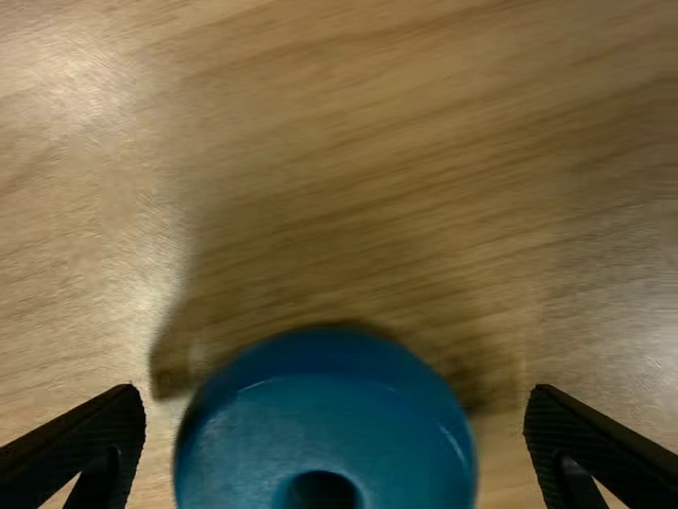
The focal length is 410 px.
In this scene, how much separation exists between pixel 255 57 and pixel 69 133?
0.042m

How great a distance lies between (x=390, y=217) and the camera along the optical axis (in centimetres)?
8.8

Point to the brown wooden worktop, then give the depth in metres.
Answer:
[424,106], 0.081 metres

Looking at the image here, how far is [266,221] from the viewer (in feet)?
0.291

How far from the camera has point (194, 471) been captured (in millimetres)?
83

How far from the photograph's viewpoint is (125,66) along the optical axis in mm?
81

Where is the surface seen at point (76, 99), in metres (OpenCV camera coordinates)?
(-0.052, -0.032, 0.083)

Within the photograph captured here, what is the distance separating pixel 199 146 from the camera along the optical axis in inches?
3.34

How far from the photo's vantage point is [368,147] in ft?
0.275

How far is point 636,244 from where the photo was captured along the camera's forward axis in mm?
87

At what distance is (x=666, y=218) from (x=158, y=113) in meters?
0.108

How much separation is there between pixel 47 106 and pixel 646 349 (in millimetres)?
141

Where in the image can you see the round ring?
(318, 423)

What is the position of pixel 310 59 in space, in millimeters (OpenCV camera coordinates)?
(-4, -38, 80)

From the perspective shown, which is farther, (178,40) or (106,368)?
(106,368)

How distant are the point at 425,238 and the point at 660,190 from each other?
0.161ft

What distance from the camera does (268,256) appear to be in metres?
0.091
